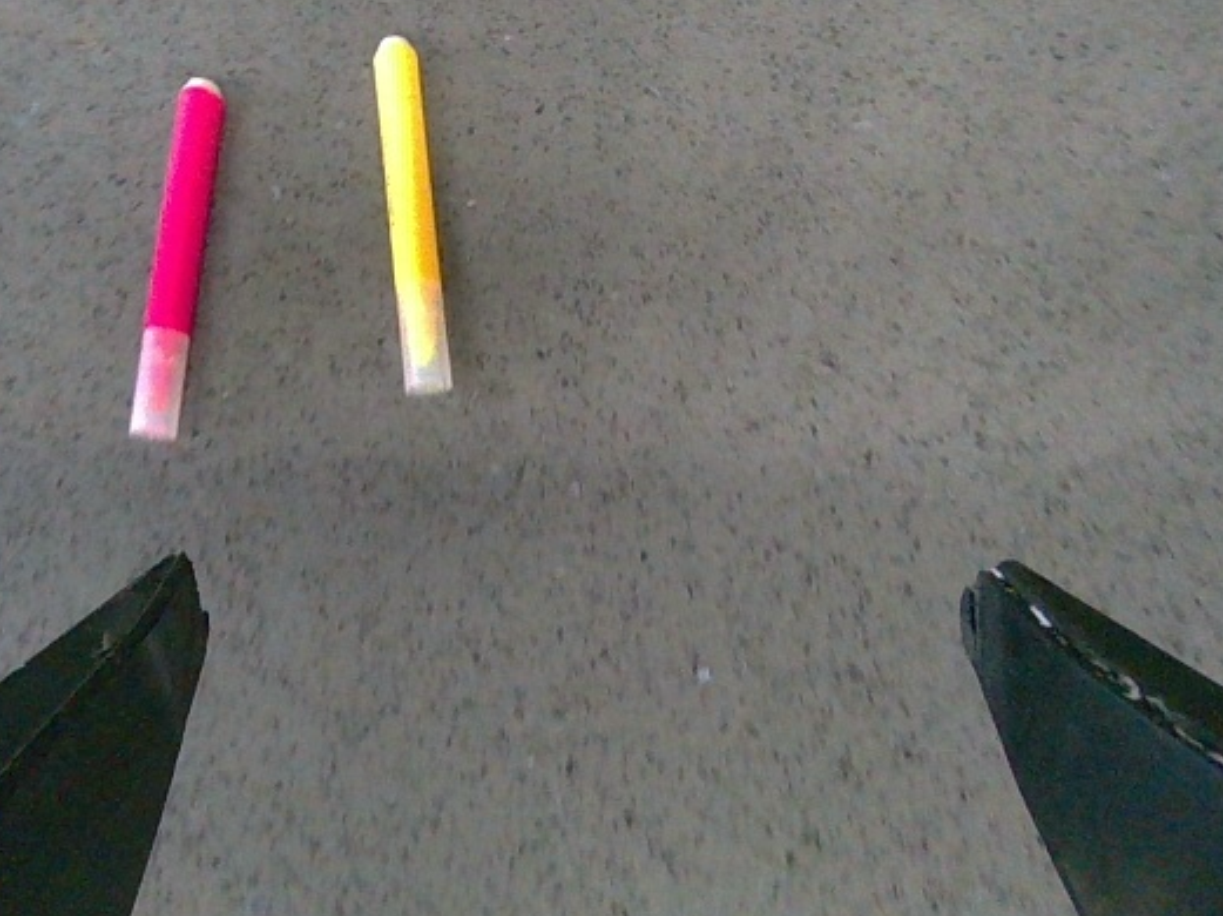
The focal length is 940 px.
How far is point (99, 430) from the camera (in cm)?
31.7
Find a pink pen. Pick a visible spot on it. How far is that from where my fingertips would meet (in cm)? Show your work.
Where the fingertips would meet: pixel (565, 588), depth: about 10.0 cm
Pink pen: pixel (200, 102), depth: about 33.5 cm
Ahead = object depth - fingertip depth = 33.5 - 10.0 = 23.5 cm
Right of the fingertips: about -11.3 cm
Down from the fingertips: about -12.2 cm
Distance = sqrt(ahead^2 + right^2 + down^2) = sqrt(23.5^2 + (-11.3)^2 + (-12.2)^2) = 28.8 cm
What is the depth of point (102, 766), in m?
0.08
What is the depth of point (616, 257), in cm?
31.5
